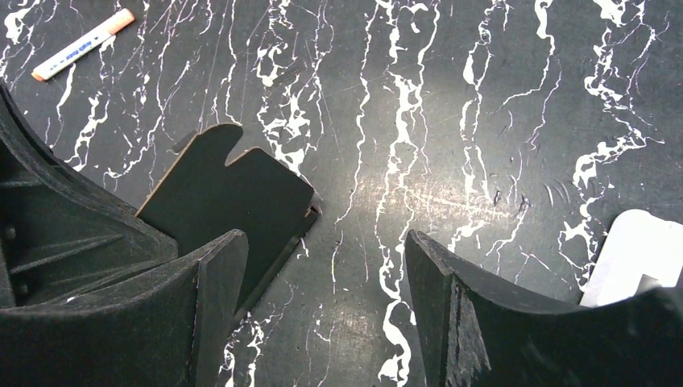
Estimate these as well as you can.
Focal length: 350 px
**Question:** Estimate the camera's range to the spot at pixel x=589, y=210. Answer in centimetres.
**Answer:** Approx. 27.7 centimetres.

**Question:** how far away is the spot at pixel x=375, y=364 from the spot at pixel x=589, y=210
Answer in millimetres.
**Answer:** Approx. 212 millimetres.

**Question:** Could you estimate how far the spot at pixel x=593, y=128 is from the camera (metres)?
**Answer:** Approx. 0.285 metres.

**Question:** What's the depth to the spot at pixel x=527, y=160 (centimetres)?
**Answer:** Approx. 28.9 centimetres.

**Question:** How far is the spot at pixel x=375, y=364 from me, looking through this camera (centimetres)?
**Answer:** Approx. 28.4 centimetres.

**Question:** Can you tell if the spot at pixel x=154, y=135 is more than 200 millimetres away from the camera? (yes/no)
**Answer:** Yes.

